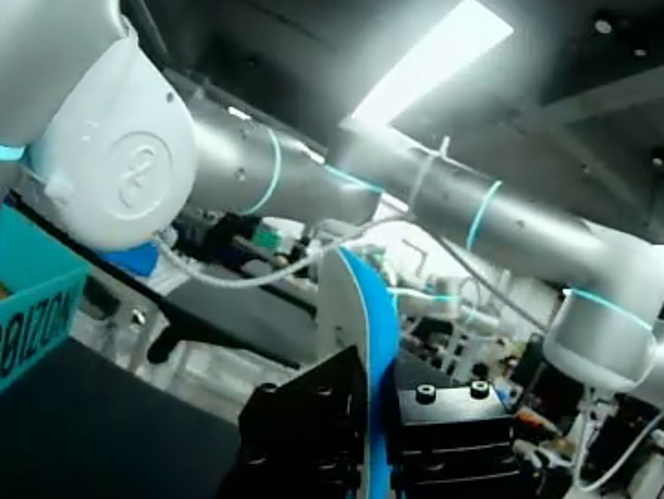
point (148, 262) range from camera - 1.53 m
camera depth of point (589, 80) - 1.88 m
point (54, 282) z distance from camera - 0.50 m
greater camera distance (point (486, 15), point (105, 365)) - point (486, 15)
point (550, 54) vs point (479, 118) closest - point (550, 54)
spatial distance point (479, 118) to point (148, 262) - 2.86 m
